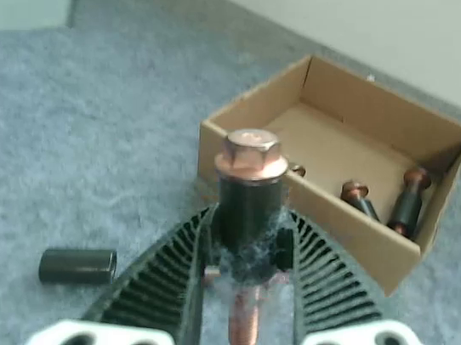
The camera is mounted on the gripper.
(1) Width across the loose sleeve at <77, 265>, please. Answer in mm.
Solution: 18
